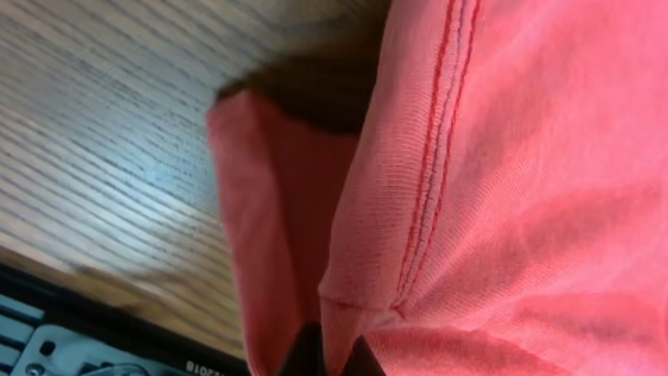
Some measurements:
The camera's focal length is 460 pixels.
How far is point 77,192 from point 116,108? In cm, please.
5.0 cm
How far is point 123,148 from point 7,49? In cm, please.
6.1 cm
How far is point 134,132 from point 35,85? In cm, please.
4.5 cm
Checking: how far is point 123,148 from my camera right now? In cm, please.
21.3 cm
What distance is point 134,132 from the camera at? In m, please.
0.210 m
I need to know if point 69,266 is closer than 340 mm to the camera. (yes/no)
yes
